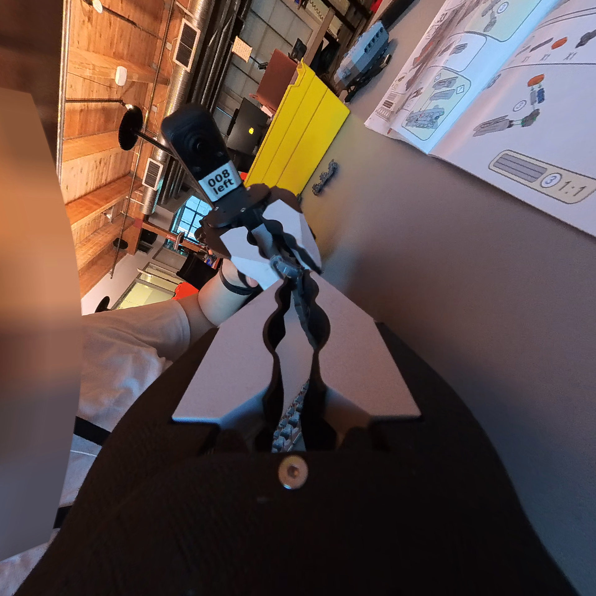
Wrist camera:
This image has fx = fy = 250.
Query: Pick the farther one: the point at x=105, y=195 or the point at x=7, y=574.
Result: The point at x=105, y=195
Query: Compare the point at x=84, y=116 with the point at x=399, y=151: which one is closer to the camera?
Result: The point at x=399, y=151
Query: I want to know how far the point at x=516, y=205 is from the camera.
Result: 11.0 cm
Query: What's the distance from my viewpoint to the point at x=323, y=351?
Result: 8.3 cm
